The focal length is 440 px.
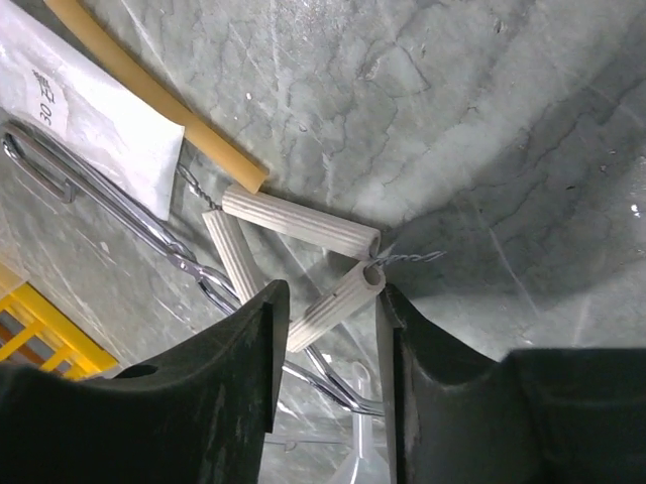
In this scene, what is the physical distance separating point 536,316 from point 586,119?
0.198 ft

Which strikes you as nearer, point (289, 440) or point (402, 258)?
point (402, 258)

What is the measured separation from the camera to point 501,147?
97mm

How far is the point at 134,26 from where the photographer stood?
0.133 metres

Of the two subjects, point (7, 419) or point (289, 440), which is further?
point (289, 440)

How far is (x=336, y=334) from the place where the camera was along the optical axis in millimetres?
184

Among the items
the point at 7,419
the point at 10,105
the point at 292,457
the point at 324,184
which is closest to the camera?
the point at 7,419

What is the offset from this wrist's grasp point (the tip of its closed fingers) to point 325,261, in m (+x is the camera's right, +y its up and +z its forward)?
(-0.003, 0.011, 0.007)

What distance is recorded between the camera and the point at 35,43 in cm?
14.6

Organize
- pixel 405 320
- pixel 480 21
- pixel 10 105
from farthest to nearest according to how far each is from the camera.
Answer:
pixel 10 105, pixel 405 320, pixel 480 21

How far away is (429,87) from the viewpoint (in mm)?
97

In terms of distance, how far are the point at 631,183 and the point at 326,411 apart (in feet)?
0.650

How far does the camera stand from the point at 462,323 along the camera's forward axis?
0.140 metres

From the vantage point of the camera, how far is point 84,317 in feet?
1.207

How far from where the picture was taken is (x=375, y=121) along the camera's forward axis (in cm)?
11.0

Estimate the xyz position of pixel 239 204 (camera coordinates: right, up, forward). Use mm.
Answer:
(-28, 13, 150)

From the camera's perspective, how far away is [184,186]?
17.1 cm

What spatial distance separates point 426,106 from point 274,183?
6.1 cm

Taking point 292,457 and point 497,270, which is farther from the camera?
point 292,457

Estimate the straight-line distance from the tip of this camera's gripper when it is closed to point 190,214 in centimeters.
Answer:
7.2

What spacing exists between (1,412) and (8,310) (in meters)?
0.480

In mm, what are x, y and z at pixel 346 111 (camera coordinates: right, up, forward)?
(6, 34, 113)

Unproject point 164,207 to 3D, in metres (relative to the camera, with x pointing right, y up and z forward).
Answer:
(-0.063, 0.014, 0.178)

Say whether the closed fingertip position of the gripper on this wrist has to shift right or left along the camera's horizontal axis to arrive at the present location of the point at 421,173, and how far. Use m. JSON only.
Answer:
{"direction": "right", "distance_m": 0.022}

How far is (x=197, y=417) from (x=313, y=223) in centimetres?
8.2

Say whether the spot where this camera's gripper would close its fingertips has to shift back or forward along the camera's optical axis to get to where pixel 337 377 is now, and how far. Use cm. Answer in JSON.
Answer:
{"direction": "forward", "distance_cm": 5.5}
